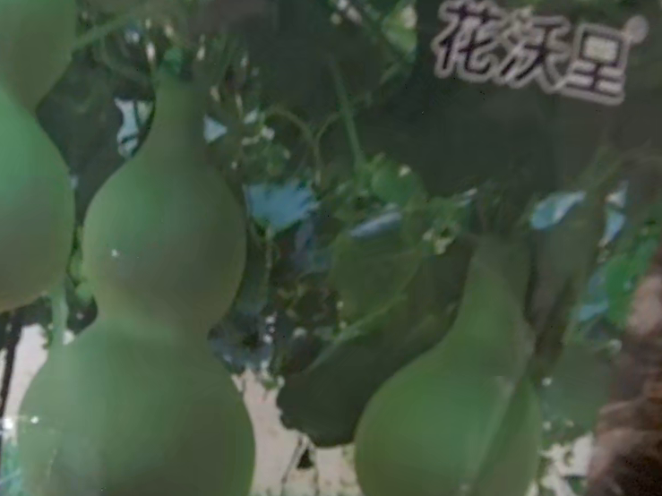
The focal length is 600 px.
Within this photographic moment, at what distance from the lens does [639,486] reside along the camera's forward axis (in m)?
0.110

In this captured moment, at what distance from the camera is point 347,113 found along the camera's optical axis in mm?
96

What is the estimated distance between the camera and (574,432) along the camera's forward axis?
4.10 inches

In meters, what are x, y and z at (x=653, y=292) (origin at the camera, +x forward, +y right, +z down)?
(0.107, 0.048, 0.008)

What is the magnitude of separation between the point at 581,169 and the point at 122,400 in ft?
0.250

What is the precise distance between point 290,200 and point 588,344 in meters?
0.050

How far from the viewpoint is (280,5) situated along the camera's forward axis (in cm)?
9.4

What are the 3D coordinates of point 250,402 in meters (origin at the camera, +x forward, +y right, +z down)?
(0.094, -0.013, 0.023)

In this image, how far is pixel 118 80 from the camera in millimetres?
91

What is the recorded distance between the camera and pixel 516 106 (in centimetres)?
9.9

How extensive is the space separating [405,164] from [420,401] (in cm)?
3.4

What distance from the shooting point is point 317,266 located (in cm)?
9.5

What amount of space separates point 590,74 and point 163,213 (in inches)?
2.54

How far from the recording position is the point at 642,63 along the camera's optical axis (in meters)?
0.103

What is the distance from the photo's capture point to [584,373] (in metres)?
0.104

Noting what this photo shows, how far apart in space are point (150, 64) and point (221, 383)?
0.047m

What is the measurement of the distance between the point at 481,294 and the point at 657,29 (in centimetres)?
4.2

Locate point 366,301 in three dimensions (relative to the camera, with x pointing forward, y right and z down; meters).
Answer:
(0.096, 0.005, 0.008)
